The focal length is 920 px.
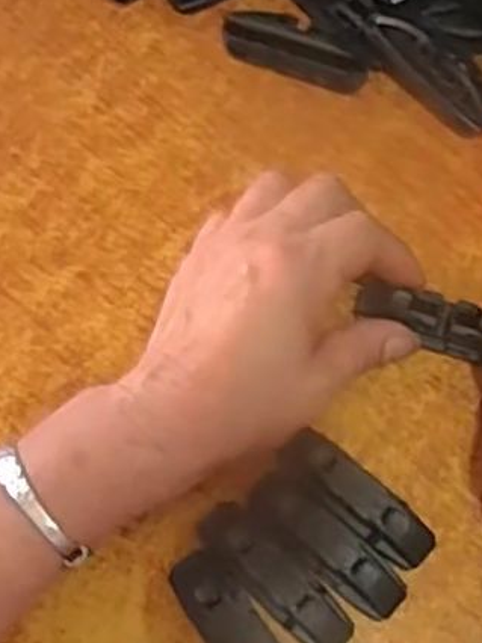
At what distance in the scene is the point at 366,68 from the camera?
1.465 feet

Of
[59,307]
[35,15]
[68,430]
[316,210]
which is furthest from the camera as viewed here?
[35,15]

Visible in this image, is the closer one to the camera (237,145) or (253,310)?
(253,310)

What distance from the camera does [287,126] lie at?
1.476 feet

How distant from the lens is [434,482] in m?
0.380

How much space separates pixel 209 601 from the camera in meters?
0.350

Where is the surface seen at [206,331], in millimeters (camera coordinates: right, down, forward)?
(-13, 4, 347)

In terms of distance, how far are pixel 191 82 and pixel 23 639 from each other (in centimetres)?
26.9

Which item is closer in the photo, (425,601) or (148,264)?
(425,601)

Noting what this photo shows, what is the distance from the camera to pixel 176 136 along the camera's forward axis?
0.450 m

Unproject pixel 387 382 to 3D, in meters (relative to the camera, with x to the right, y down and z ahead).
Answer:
(0.064, 0.027, 0.399)

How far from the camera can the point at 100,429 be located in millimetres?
336

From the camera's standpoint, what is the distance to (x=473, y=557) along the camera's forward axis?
0.366 m

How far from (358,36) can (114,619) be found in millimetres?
291

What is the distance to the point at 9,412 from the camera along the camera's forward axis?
401mm

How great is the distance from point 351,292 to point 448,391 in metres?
0.064

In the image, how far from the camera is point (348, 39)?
45.1cm

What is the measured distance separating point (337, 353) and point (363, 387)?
34mm

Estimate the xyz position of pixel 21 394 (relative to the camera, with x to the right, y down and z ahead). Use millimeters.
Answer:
(-94, 32, 403)

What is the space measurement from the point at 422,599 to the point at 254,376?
0.383 feet

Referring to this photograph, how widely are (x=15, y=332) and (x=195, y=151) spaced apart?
4.74 inches

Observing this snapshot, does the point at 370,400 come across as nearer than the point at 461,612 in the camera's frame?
No

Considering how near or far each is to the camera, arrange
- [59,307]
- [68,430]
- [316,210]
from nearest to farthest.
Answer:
[68,430] < [316,210] < [59,307]
